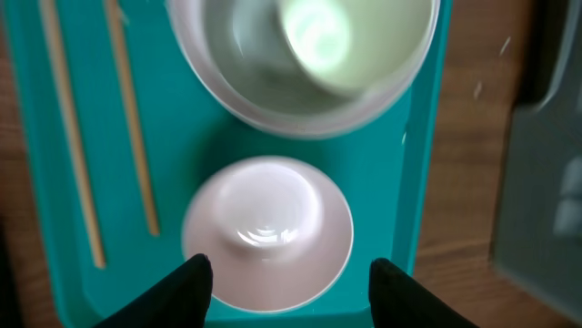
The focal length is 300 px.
What lateral offset do the fingertips have to make up to be aligned with the teal tray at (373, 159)? -> Probably 7.0 cm to the right.
if the hand moves 8 cm straight ahead, does it still fall short of the teal tray
(Y/N) -> Y.
